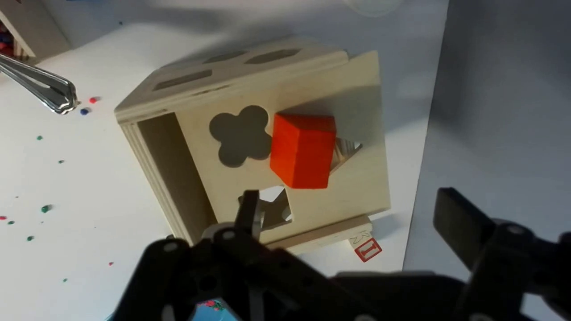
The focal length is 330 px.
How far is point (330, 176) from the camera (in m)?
0.240
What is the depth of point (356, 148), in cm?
23.6
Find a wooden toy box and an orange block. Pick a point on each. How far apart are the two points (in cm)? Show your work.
Wooden toy box: at (296, 76), depth ≈ 19.0 cm
Orange block: at (304, 132), depth ≈ 18.8 cm
Gap in the image plane ≈ 3.3 cm
Depth gap = 19.0 − 18.8 = 0.2 cm
Total distance = √(gap in the image plane² + depth gap²) = √(3.3² + 0.2²) = 3.3 cm
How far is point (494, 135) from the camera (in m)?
0.295
